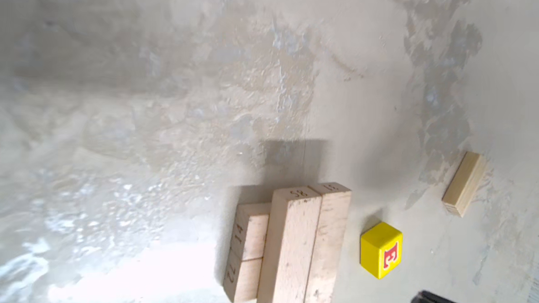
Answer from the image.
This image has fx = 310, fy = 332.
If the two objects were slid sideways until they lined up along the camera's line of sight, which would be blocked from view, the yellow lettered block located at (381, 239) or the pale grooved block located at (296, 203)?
the yellow lettered block
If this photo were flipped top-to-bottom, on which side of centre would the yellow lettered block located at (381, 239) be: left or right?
right
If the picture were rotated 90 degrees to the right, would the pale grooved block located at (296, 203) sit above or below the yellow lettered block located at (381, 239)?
above
